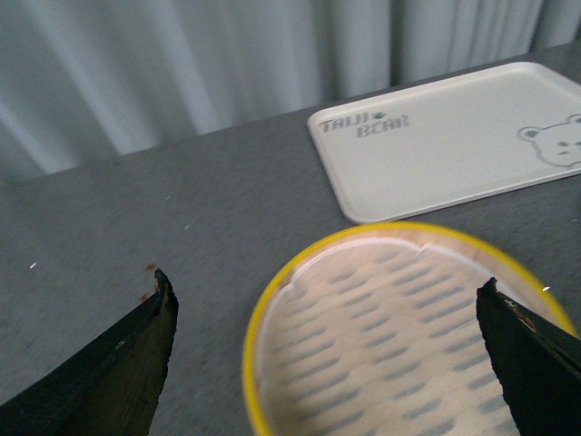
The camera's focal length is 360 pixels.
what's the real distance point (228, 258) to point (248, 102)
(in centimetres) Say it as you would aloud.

thirty-three centimetres

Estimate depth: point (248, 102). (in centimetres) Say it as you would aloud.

sixty-four centimetres

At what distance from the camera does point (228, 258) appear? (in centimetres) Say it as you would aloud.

forty-two centimetres

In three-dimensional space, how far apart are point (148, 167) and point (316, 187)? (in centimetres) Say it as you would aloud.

thirty-one centimetres

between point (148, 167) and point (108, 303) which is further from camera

point (148, 167)

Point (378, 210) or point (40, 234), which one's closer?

point (378, 210)

